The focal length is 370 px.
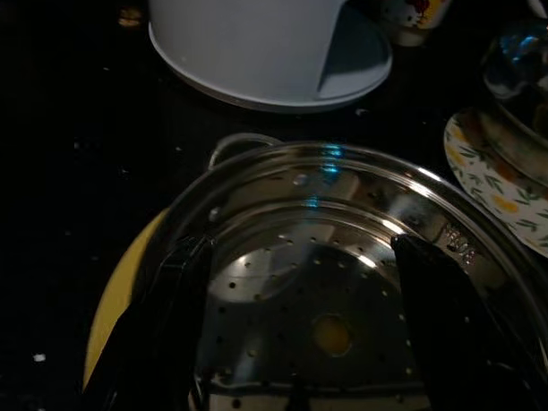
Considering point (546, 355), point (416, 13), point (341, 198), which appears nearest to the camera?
point (546, 355)

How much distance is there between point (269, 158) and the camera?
19.8 cm

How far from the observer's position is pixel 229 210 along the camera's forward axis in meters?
0.20

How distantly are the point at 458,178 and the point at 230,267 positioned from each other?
199 mm

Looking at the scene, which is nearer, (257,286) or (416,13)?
(257,286)

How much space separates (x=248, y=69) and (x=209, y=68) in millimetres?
38

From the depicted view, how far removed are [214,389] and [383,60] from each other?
33.2 centimetres

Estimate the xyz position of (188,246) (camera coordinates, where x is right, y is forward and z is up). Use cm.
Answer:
(-2.2, 9.5, -1.1)

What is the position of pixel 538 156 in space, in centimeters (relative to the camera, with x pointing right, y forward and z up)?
(19.9, 26.7, 3.7)

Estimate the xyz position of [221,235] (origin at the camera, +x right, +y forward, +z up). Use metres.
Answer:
(-0.028, 0.195, -0.016)

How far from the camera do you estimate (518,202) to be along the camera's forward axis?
0.27 meters

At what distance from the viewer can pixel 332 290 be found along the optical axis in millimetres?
205

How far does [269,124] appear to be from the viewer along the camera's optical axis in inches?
11.83

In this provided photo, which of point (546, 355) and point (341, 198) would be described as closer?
point (546, 355)

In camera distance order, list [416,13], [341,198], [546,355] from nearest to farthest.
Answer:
1. [546,355]
2. [341,198]
3. [416,13]

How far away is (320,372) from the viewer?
0.18 meters

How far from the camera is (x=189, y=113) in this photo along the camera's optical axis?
0.30 metres

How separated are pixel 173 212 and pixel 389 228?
129 mm

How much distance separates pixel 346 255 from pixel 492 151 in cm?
19.5

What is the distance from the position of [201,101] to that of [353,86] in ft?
0.44

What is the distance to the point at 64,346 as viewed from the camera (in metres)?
0.18

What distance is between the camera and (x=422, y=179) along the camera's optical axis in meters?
0.21

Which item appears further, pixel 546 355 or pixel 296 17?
pixel 296 17
